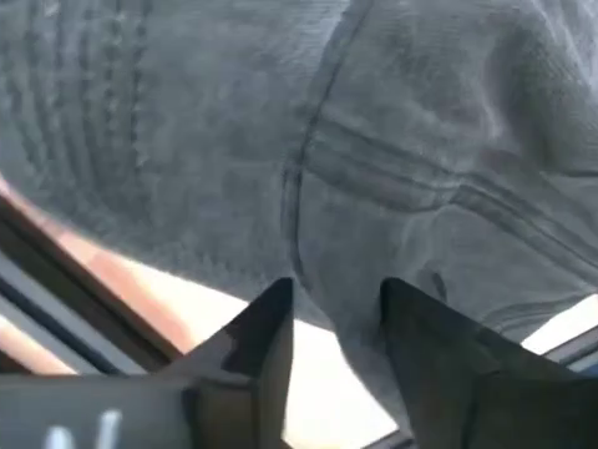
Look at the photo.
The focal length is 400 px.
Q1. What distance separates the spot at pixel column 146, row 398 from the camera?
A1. approx. 35 mm

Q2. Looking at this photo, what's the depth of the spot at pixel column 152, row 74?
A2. approx. 102 mm

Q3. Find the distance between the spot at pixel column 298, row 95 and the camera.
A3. approx. 109 mm

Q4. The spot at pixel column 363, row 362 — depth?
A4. approx. 113 mm

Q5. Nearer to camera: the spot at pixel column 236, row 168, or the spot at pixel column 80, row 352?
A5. the spot at pixel column 236, row 168

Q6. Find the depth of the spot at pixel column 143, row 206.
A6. approx. 116 mm

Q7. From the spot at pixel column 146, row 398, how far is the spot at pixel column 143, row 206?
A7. approx. 89 mm

